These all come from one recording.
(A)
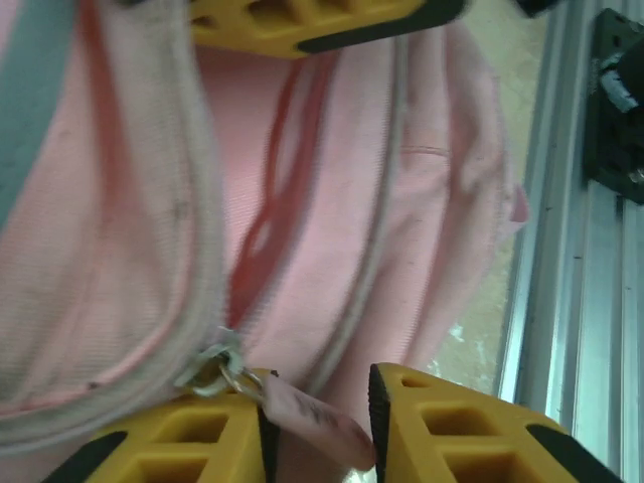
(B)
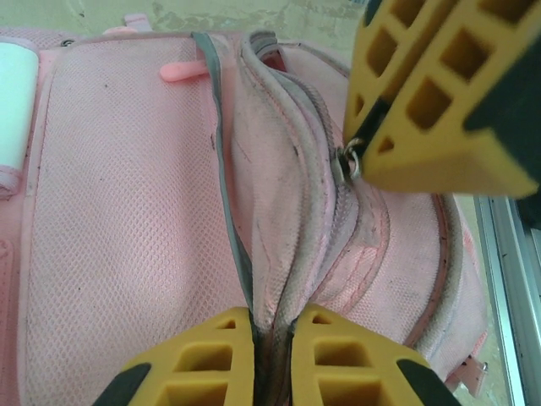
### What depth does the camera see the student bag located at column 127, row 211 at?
134 mm

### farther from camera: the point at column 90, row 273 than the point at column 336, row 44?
no

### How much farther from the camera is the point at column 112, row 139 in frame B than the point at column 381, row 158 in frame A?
31 mm

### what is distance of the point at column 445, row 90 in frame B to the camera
68 mm

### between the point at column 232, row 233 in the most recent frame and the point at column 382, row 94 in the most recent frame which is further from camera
the point at column 232, row 233 in the most recent frame

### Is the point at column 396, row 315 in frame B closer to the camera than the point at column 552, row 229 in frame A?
yes

